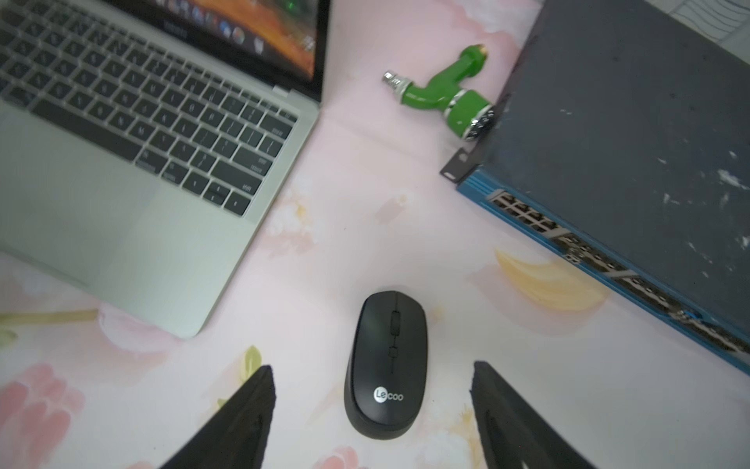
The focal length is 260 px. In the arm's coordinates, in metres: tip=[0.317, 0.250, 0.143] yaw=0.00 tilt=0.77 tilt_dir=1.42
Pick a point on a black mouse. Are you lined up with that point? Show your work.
Black mouse: pixel (385, 366)
Going straight down, the gripper lands at: (351, 345)
Error right in the picture ≈ 0.025 m
Error up in the picture ≈ -0.013 m
Picture right, in the arm's axes = (cos(yaw), sin(yaw)) = (cos(0.00), sin(0.00)) = (1.000, 0.000)
Picture up, in the arm's axes = (-sin(yaw), cos(yaw)) = (0.000, 1.000)
Move = error right * picture right + error up * picture up = 0.025 * (1.000, 0.000) + (-0.013) * (0.000, 1.000) = (0.025, -0.013) m
Goal = tip + move = (0.317, 0.250) + (0.025, -0.013) = (0.342, 0.237) m
Length of the move = sqrt(0.025^2 + (-0.013)^2) = 0.028 m
Lined up (within 0.02 m)? 0.028 >= 0.02, so no
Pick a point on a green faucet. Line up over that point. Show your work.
Green faucet: pixel (446, 94)
Going straight down, the gripper lands at: (351, 345)
Error right in the picture ≈ 0.084 m
Error up in the picture ≈ 0.214 m
Picture right, in the arm's axes = (cos(yaw), sin(yaw)) = (cos(0.00), sin(0.00)) = (1.000, 0.000)
Picture up, in the arm's axes = (-sin(yaw), cos(yaw)) = (0.000, 1.000)
Move = error right * picture right + error up * picture up = 0.084 * (1.000, 0.000) + 0.214 * (0.000, 1.000) = (0.084, 0.214) m
Goal = tip + move = (0.317, 0.250) + (0.084, 0.214) = (0.401, 0.464) m
Length of the move = sqrt(0.084^2 + 0.214^2) = 0.230 m
Lined up before the move (within 0.02 m)? 0.230 >= 0.02, so no
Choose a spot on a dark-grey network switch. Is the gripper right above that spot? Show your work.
Dark-grey network switch: pixel (629, 142)
Going straight down, the gripper lands at: (351, 345)
Error right in the picture ≈ 0.260 m
Error up in the picture ≈ 0.172 m
Picture right, in the arm's axes = (cos(yaw), sin(yaw)) = (cos(0.00), sin(0.00)) = (1.000, 0.000)
Picture up, in the arm's axes = (-sin(yaw), cos(yaw)) = (0.000, 1.000)
Move = error right * picture right + error up * picture up = 0.260 * (1.000, 0.000) + 0.172 * (0.000, 1.000) = (0.260, 0.172) m
Goal = tip + move = (0.317, 0.250) + (0.260, 0.172) = (0.577, 0.422) m
Length of the move = sqrt(0.260^2 + 0.172^2) = 0.312 m
Lined up (within 0.02 m)? 0.312 >= 0.02, so no
